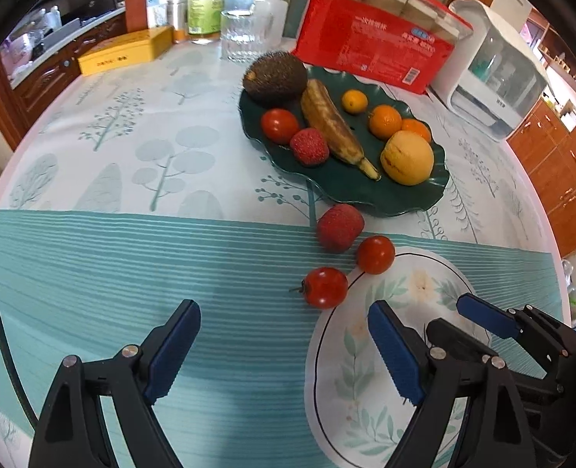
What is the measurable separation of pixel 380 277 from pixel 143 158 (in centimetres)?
23.2

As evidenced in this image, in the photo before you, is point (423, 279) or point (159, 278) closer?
point (159, 278)

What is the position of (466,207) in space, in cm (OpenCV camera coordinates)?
(22.7, -3.5, 24.0)

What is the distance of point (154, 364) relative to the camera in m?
0.06

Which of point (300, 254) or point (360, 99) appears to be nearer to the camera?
point (300, 254)

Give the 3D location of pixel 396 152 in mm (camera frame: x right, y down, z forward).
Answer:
(97, -73, 189)

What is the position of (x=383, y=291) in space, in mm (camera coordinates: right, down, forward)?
(74, 44, 169)

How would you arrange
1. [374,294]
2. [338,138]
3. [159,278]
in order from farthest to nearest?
[338,138] → [374,294] → [159,278]

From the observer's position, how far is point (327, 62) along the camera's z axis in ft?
1.07

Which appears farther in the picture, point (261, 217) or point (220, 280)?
point (261, 217)

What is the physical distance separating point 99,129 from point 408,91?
0.52 m

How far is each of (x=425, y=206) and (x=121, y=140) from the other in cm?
30.7

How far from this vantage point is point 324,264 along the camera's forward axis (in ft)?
0.56

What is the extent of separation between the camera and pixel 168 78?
256 mm

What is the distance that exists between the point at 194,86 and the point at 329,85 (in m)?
0.18

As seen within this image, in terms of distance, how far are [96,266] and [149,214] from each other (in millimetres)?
60

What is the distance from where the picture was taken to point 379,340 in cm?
9.7

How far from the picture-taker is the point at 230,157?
0.658ft

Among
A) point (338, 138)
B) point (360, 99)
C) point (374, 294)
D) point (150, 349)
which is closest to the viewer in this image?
point (150, 349)

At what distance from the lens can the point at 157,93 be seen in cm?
23.6

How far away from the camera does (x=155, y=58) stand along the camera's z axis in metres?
0.29

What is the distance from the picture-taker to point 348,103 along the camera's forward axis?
0.790 feet

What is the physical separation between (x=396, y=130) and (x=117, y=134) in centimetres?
30.6
